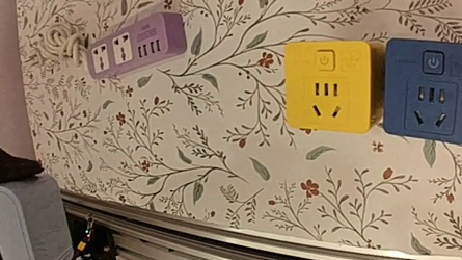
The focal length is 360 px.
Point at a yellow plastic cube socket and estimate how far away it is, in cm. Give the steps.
Pixel: (333, 76)
Edge pixels: (334, 42), (334, 130)
Size in pixels = 130 - 42 = 88 px
Actual size ≈ 5.7 cm
Depth = focal length * actual size / size in pixels = 360 * 5.7 / 88 = 23.3 cm
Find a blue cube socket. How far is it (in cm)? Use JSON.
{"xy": [433, 76], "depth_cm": 18.2}
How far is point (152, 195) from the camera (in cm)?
48.1
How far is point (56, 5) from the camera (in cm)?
52.0
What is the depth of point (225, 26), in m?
0.35
